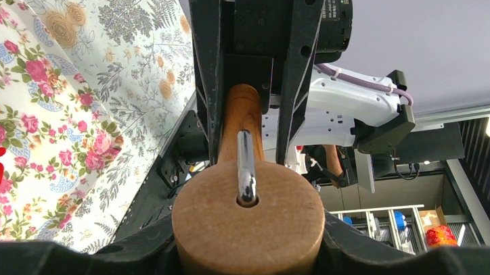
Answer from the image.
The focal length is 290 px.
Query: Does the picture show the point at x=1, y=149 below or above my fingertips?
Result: above
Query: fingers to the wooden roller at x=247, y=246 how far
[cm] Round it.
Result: 8
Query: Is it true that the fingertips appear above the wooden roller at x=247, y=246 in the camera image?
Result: yes
